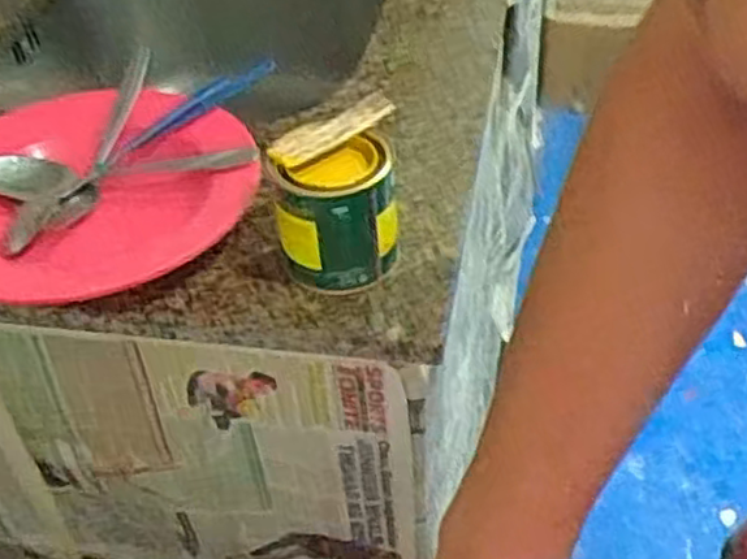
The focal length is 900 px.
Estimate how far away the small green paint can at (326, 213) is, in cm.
53.8
